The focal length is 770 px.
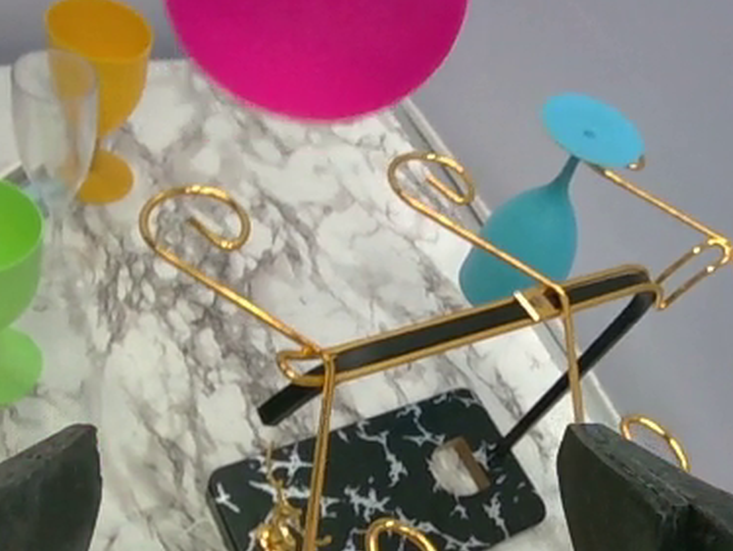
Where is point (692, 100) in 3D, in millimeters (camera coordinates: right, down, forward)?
(277, -147, 667)

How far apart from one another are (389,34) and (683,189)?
21.37 inches

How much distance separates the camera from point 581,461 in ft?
0.444

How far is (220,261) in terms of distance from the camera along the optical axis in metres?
0.737

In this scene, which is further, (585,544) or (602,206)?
(602,206)

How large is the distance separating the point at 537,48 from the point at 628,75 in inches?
4.80

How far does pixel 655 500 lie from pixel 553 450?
643mm

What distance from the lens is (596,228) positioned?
77.8 centimetres

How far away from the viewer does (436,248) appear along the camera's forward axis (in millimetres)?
841

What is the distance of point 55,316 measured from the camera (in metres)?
0.644

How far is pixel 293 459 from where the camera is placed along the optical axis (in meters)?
0.604

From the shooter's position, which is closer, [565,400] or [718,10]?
[718,10]

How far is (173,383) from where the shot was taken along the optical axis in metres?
0.638

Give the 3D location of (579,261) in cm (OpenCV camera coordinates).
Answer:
(22.0, -1.3, 80.4)

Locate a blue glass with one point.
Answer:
[530, 242]

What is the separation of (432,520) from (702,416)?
0.280 metres

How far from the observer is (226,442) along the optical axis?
2.027ft

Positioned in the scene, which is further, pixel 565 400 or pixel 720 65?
pixel 565 400
